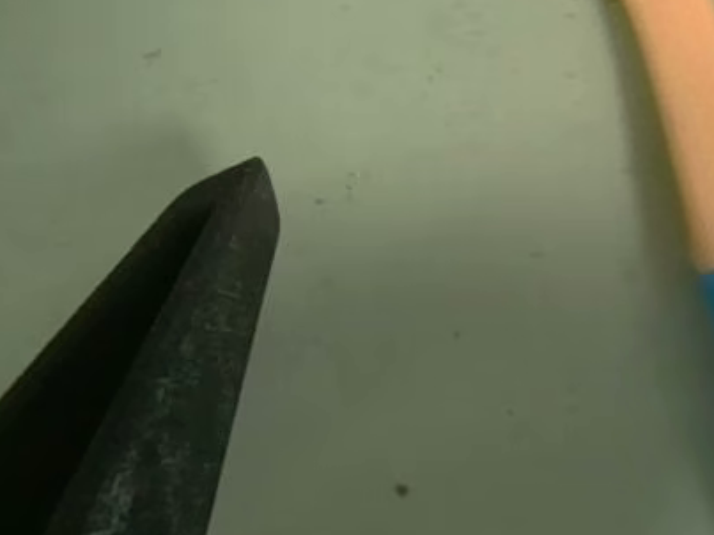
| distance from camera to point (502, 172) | 0.149 m |
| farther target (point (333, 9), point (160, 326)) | Point (333, 9) |
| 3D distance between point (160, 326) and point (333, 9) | 0.065 m |
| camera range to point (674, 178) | 0.147 m |
